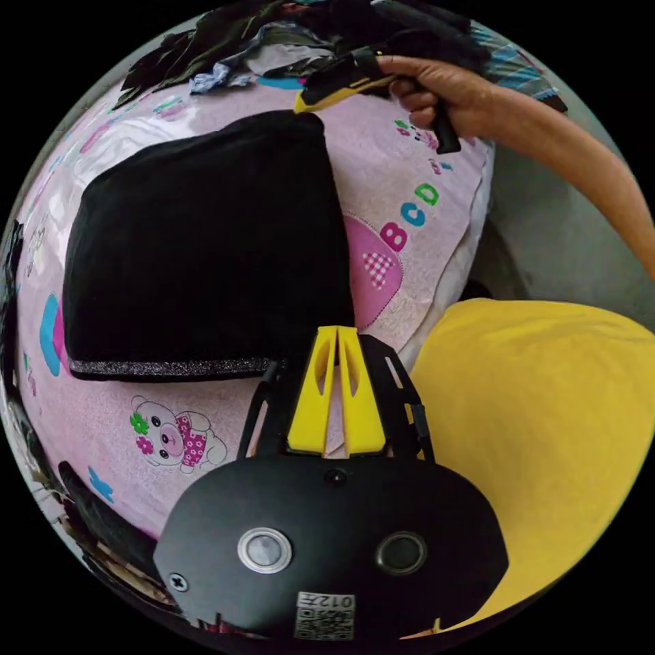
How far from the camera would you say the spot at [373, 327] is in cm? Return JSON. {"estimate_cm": 20.0}
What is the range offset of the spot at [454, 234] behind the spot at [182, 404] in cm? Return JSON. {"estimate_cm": 7.0}
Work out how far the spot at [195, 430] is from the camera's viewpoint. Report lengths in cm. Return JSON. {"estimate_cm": 16.3}
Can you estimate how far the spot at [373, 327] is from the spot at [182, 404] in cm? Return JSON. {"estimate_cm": 22.2}
